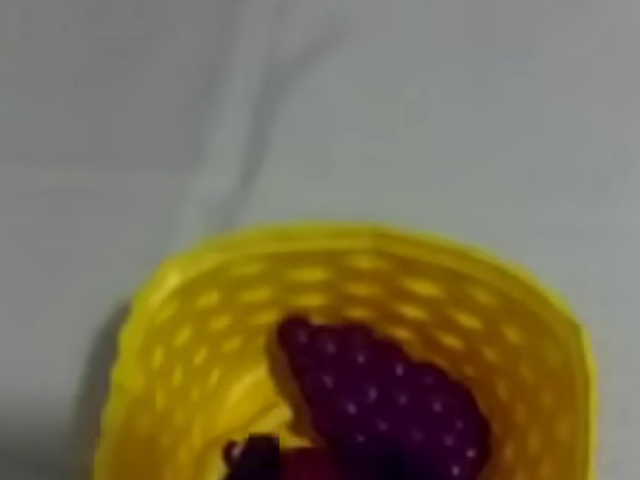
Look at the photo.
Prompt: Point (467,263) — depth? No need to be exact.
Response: I'd estimate 32 cm.

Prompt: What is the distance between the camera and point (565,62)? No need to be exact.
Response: It's roughly 48 cm from the lens.

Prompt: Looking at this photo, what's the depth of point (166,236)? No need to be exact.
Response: Depth: 43 cm.

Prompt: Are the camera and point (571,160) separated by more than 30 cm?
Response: Yes

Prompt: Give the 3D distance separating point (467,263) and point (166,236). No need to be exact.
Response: The distance is about 19 cm.

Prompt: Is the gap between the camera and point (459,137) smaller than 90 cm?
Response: Yes

